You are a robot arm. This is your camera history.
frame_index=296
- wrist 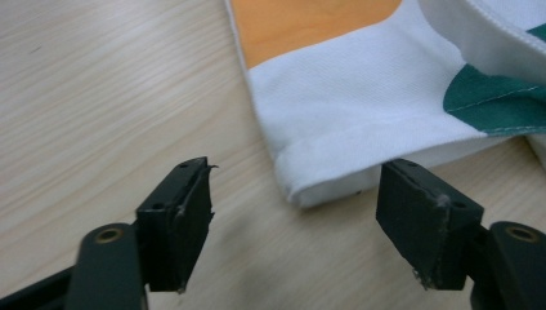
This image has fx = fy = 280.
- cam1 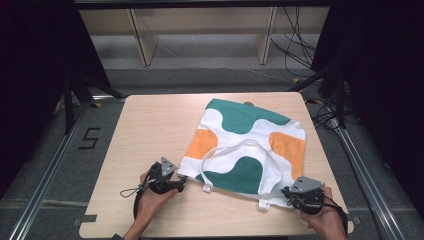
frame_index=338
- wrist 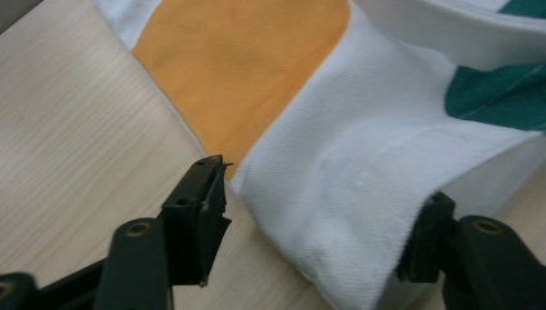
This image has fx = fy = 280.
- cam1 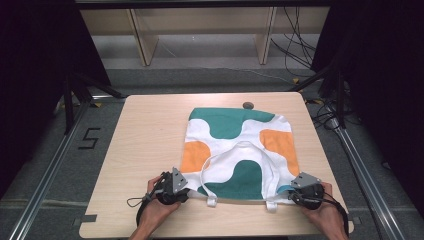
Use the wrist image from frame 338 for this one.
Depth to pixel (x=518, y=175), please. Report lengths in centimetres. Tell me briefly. 8.8 centimetres from the camera.
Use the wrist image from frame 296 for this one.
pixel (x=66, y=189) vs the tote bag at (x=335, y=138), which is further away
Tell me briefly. pixel (x=66, y=189)
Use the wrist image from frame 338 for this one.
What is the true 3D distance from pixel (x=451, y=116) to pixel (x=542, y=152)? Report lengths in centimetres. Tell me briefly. Just about 2.9 centimetres.
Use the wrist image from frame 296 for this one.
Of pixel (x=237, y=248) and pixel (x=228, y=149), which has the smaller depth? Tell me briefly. pixel (x=237, y=248)
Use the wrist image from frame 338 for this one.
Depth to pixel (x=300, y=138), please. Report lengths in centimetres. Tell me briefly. The camera is 11.2 centimetres from pixel (x=300, y=138).
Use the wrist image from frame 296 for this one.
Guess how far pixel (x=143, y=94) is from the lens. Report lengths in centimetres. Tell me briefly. About 16.3 centimetres from the camera.
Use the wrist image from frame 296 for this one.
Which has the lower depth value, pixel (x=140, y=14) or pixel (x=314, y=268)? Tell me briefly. Pixel (x=314, y=268) is in front.
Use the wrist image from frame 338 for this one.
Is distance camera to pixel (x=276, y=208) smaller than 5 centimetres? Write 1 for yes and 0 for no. 0
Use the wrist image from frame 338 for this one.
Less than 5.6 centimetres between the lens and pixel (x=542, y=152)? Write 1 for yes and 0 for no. 0
